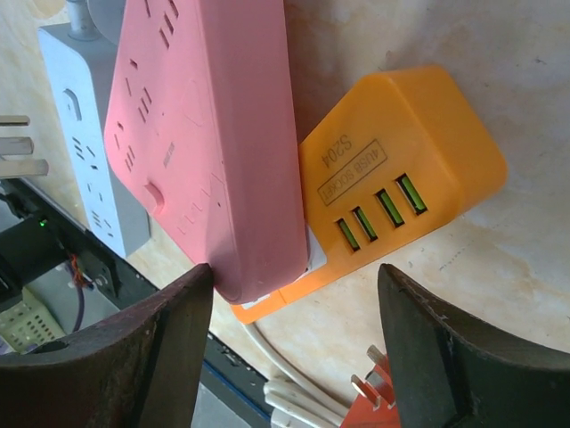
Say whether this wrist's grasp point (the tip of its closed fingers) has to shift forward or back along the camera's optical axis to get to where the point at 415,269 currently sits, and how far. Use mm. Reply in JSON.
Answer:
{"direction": "forward", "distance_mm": 26}

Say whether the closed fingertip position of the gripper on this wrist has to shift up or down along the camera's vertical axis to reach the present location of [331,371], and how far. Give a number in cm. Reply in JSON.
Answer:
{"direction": "down", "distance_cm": 9.0}

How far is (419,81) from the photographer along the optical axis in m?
0.109

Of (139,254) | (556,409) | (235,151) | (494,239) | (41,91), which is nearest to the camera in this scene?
(556,409)

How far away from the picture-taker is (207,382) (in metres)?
0.437

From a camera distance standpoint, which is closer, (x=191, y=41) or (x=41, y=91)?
(x=191, y=41)

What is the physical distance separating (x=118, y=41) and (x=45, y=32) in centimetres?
6.7

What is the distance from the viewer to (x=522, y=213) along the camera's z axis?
131 mm

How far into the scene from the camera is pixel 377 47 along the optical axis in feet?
0.434

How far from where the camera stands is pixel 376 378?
0.630 ft

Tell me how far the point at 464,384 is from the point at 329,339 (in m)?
0.189

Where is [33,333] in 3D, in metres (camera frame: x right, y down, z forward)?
(-0.484, 0.231, 0.762)

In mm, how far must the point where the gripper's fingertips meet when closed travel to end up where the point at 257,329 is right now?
174

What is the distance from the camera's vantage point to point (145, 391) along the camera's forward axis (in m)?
0.084

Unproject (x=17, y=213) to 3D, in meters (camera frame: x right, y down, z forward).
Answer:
(-0.329, 0.000, 0.490)

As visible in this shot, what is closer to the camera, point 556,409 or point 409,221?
point 556,409

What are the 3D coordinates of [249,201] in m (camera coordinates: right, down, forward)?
(-0.011, -0.004, 0.128)

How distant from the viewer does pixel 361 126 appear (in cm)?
11.4

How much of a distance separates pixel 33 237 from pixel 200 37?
1.358ft

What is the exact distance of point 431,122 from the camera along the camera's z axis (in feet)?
0.339

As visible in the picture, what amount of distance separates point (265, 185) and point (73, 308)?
692mm

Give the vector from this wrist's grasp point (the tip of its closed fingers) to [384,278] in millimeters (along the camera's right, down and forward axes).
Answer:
(31, 1, -13)

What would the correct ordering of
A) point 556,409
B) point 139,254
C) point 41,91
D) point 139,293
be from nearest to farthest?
point 556,409
point 41,91
point 139,254
point 139,293

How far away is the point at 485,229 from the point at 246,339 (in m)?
0.238

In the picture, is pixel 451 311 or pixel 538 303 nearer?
pixel 451 311

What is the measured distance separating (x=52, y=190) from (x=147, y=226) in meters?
0.180

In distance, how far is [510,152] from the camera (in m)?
0.124
